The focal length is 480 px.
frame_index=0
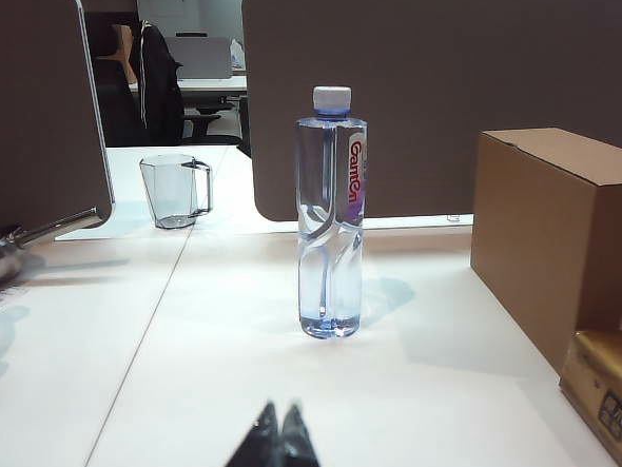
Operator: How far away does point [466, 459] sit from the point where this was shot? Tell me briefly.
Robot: It's 32.7 centimetres away.
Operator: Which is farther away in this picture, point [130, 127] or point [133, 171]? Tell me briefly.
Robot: Point [130, 127] is more distant.
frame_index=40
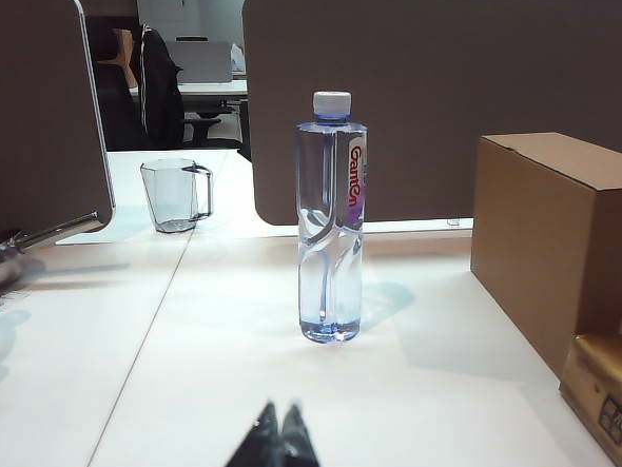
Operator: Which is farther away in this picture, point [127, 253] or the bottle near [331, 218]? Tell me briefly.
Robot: That would be point [127, 253].
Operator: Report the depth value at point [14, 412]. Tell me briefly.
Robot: The depth is 38.6 centimetres.
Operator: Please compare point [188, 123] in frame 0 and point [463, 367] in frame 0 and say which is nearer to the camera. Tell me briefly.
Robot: Looks like point [463, 367] in frame 0.
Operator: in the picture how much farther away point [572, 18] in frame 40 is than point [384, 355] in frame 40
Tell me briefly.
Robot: The gap is 19.2 centimetres.
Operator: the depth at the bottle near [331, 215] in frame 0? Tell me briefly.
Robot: That's 42.2 centimetres.
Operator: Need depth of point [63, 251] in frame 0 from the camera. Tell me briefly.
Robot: Estimated at 68.5 centimetres.
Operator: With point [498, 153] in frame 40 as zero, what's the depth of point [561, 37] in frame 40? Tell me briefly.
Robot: Roughly 14.5 centimetres farther from the camera.
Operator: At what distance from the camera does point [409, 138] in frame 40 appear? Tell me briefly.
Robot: It's about 68.8 centimetres away.
